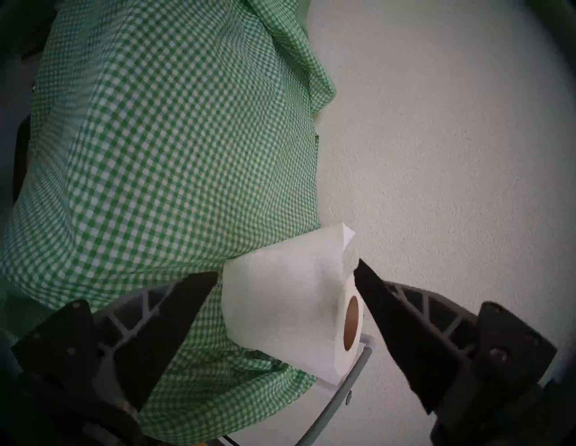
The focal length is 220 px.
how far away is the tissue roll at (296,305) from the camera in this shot 161mm
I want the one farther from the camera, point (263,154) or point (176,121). point (263,154)
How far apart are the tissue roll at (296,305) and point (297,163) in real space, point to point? 183mm
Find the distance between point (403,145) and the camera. 324mm
